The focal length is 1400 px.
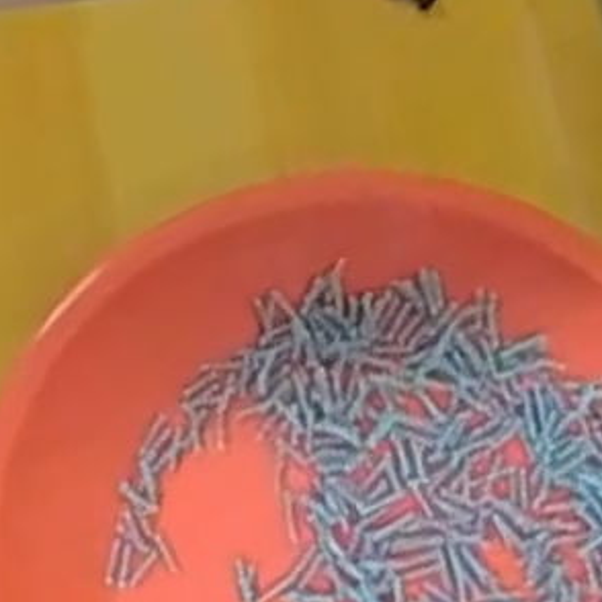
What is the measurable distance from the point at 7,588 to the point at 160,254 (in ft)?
0.30

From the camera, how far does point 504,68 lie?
0.41 metres

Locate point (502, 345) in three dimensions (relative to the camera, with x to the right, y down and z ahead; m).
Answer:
(0.052, 0.012, 0.372)

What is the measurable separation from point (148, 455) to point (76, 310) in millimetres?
42

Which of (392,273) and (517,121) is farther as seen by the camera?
(517,121)

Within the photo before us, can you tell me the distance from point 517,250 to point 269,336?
0.07 metres

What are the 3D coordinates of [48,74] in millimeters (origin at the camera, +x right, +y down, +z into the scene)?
(-72, -64, 396)

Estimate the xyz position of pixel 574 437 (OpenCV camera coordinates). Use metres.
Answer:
(0.070, 0.035, 0.367)

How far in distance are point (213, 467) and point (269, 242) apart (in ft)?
0.20

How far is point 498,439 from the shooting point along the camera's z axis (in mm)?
368

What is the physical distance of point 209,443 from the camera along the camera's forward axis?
0.36m

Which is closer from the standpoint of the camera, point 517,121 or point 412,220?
point 412,220

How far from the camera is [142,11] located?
1.312ft

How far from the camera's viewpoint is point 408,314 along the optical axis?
373 mm

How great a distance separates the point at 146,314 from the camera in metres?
0.36

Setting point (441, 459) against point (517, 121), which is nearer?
point (441, 459)

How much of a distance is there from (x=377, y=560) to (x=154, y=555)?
5.6 centimetres

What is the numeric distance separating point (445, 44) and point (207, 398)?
0.414 feet

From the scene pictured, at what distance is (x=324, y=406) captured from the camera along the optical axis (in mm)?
366

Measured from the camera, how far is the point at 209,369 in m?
0.37

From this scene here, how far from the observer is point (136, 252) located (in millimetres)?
354
